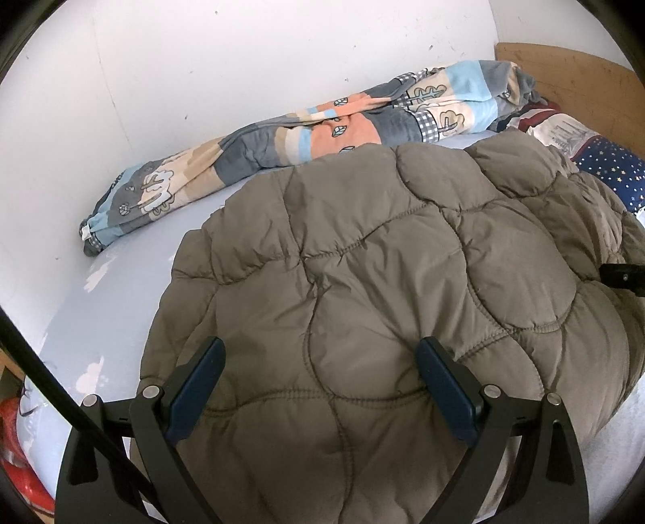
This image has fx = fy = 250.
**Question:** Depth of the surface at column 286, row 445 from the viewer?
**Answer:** Approximately 8.5 cm.

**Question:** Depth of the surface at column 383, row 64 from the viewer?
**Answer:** Approximately 77.1 cm.

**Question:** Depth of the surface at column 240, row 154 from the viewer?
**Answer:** Approximately 59.0 cm.

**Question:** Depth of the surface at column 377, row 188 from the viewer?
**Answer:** Approximately 16.2 cm.

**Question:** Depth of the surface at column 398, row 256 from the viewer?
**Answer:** Approximately 13.0 cm.

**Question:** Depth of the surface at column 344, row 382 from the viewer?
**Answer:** Approximately 9.8 cm.

